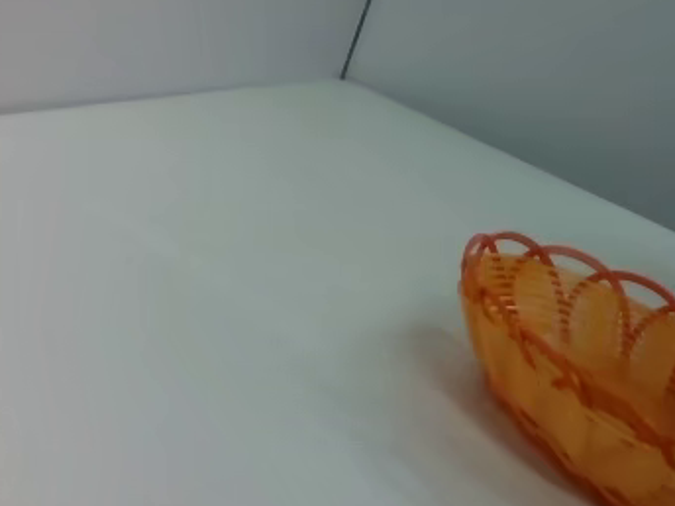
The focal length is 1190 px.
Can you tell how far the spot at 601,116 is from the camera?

33.7 in.

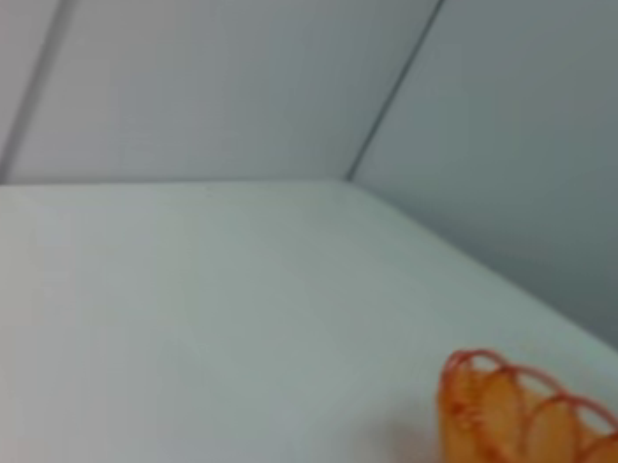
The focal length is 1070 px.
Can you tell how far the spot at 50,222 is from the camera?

22.0 in.

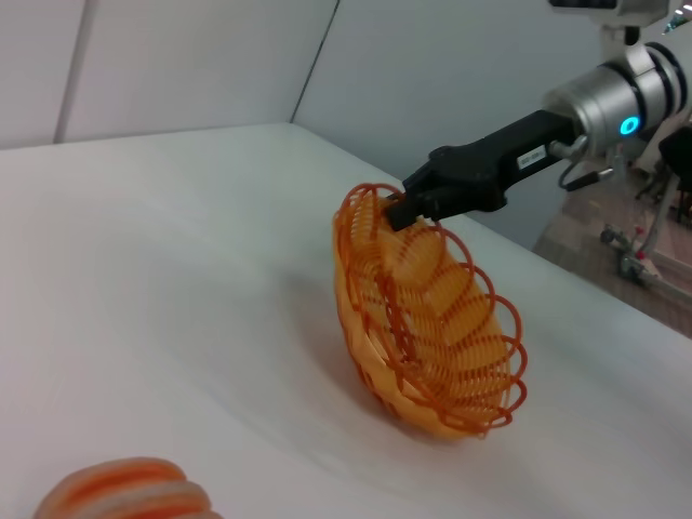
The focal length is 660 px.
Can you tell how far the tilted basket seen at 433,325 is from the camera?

17.5 in.

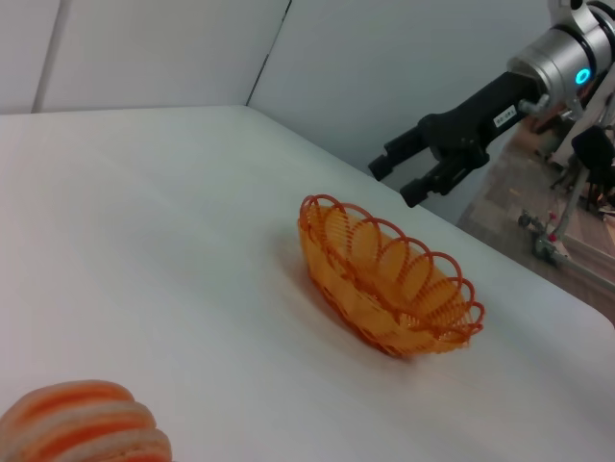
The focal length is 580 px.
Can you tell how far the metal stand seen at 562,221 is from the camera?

141.4 in.

